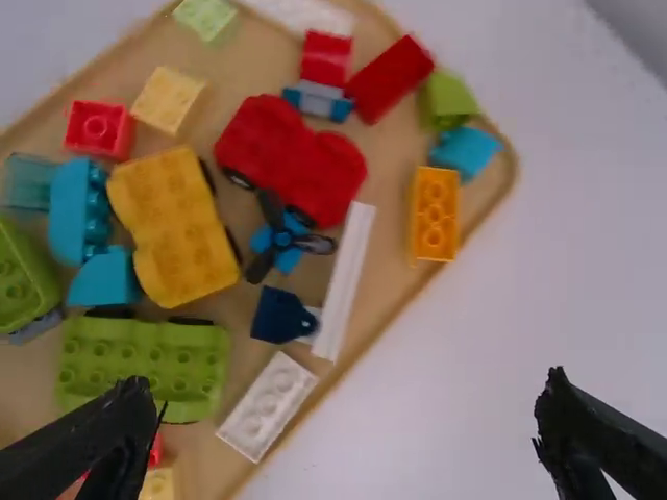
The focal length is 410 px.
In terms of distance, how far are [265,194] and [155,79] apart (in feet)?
0.38

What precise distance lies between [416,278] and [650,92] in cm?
28.8

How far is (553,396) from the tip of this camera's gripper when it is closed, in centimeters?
4.6

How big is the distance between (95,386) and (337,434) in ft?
0.51

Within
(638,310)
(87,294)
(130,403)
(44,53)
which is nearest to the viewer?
(130,403)

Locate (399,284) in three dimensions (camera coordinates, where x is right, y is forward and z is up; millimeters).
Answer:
(42, 301, -23)

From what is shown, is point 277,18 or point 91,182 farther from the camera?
point 277,18

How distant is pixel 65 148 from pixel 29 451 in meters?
0.28

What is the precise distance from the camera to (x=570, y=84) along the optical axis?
0.35 m

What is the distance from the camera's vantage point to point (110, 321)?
24.4 cm

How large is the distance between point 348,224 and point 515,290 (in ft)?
0.50

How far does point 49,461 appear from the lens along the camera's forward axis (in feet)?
0.20

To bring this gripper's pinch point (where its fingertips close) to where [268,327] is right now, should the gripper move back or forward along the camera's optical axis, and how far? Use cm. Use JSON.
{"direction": "forward", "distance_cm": 15.6}

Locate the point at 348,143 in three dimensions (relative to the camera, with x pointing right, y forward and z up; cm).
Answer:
(0.4, 28.5, 7.7)

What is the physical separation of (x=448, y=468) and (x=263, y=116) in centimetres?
28.0

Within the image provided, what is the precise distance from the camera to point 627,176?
348mm

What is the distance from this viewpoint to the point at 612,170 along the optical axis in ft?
1.14

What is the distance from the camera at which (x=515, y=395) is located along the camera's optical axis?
0.30 m

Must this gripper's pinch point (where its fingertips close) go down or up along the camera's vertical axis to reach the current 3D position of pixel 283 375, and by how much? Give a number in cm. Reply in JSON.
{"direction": "down", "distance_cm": 4.6}

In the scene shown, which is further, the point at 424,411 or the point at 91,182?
the point at 424,411

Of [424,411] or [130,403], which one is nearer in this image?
[130,403]

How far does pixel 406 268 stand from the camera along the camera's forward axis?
30.3cm

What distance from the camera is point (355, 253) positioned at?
0.26 metres

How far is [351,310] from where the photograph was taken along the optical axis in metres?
0.29

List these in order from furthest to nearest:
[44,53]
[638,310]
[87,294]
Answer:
[638,310]
[44,53]
[87,294]

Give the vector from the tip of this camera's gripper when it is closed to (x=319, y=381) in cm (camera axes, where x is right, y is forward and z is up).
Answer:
(-1.6, 18.6, -5.4)

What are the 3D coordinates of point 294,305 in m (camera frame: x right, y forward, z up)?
(-0.030, 0.257, -0.033)
